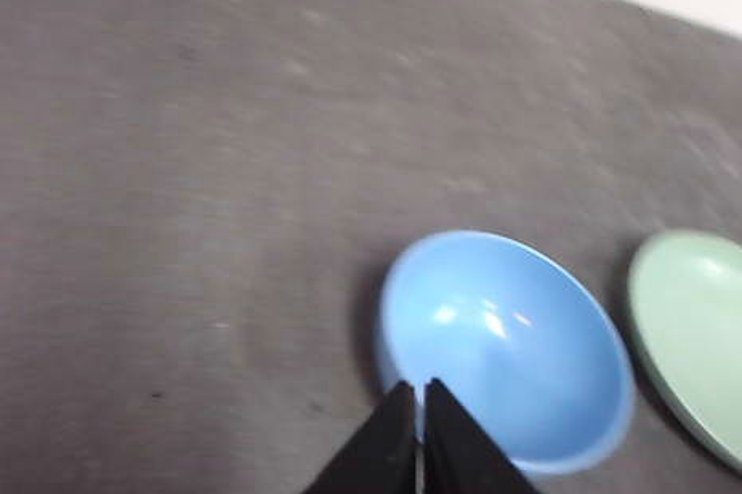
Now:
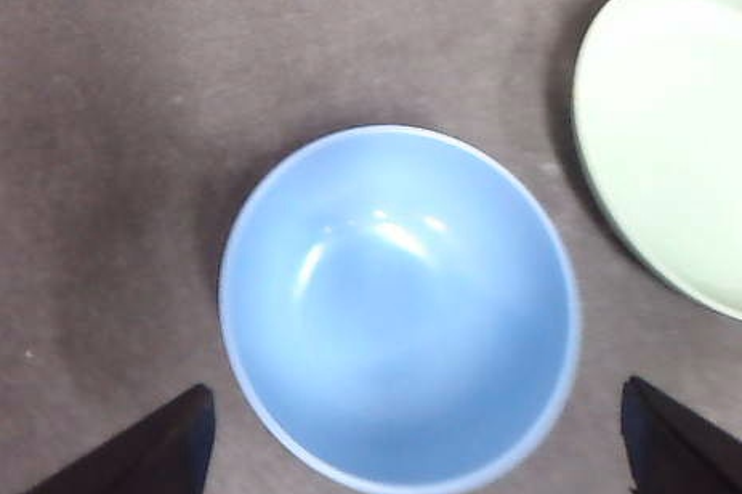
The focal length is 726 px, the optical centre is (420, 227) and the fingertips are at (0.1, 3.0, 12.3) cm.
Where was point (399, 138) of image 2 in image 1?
[515, 250]
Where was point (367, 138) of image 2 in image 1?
[495, 240]
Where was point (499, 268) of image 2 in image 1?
[568, 365]
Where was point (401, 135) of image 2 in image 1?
[517, 248]
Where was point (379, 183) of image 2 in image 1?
[492, 280]
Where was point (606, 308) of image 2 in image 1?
[643, 448]
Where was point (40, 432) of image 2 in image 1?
[215, 377]
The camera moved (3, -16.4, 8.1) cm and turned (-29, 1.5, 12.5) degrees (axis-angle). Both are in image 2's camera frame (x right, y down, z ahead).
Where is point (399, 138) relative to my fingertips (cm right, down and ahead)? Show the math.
Same point in image 1: (515, 250)
Lens distortion: small
Corrected for the turn = (515, 250) rotated by (29, -1.5, -12.5) degrees = (465, -165)
Parallax in y = -165 - 138 = -303 px
Pixels from centre = -165 - 227 = -392 px
Depth = (focal length * move down - pixels from centre * move ahead) / parallax = (726 * (-16.4) - (-392) * 8.1) / (-303) = (-11906.4 - (-3175.2)) / (-303) = -8731.2 / (-303) = 28.8 cm
Right of the camera = (x - centre x) * depth / focal length = (399 - 420) * 28.8 / 726 = -0.8 cm
Down from the camera = (y - centre y) * depth / focal length = (138 - 227) * 28.8 / 726 = -3.5 cm
From the fingertips = (right, down, depth) - fingertips = (-0.8, -3.5, 28.8) - (0.1, 3.0, 12.3) = (-0.9, -6.5, 16.5) cm
Between the fingers? no
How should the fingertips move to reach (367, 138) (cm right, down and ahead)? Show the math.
Same point in image 1: (495, 240)
Lens distortion: small
Corrected for the turn = (495, 240) rotated by (29, -1.5, -12.5) degrees = (441, -173)
Parallax in y = -173 - 138 = -311 px
Pixels from centre = -173 - 227 = -400 px
Depth = (focal length * move down - pixels from centre * move ahead) / parallax = (726 * (-16.4) - (-400) * 8.1) / (-311) = (-11906.4 - (-3240)) / (-311) = -8666.4 / (-311) = 27.9 cm
Right of the camera = (x - centre x) * depth / focal length = (367 - 420) * 27.9 / 726 = -2.0 cm
Down from the camera = (y - centre y) * depth / focal length = (138 - 227) * 27.9 / 726 = -3.4 cm
From the fingertips = (right, down, depth) - fingertips = (-2.0, -3.4, 27.9) - (0.1, 3.0, 12.3) = (-2.1, -6.4, 15.6) cm
Between the fingers? no
